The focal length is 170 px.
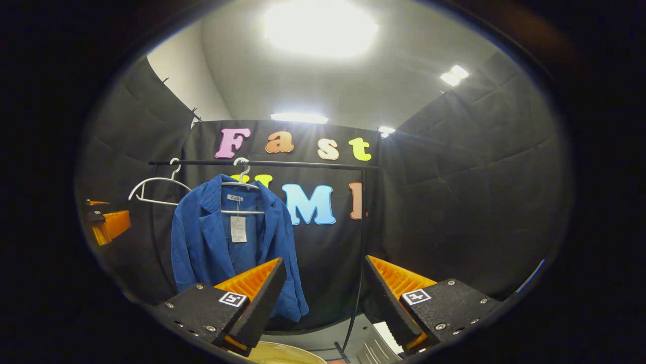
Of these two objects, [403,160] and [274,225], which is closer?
[274,225]

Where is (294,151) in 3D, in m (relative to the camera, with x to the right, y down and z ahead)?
(-0.229, -0.305, 1.230)

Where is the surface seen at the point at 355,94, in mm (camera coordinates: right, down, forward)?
(513, -1692, 2245)

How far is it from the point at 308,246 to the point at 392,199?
0.68 metres

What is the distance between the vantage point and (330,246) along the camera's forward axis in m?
1.02

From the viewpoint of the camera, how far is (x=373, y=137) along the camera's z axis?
141.0 centimetres

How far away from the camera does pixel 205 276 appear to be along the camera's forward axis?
11.08 inches

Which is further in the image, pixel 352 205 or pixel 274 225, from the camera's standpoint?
pixel 352 205

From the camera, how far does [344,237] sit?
3.446ft

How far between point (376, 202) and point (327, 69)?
2.09 m

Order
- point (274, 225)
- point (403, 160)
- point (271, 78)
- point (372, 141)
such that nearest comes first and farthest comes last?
point (274, 225) < point (403, 160) < point (372, 141) < point (271, 78)

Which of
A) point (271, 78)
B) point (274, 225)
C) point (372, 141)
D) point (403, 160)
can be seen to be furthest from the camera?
point (271, 78)

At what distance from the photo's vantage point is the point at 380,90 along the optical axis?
208.8 cm

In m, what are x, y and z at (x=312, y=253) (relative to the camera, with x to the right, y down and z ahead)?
(-0.076, 0.499, 0.980)

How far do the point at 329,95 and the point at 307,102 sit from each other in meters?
0.42

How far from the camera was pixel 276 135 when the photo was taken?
1.27 meters

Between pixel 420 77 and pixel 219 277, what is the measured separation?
10.086 feet

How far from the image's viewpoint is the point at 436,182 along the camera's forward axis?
0.74 metres

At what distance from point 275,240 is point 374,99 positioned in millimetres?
2808

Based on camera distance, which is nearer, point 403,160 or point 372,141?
point 403,160

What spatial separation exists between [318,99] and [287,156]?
72.82 inches

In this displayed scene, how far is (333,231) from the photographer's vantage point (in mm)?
1043

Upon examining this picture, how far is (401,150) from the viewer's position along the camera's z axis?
1082 millimetres
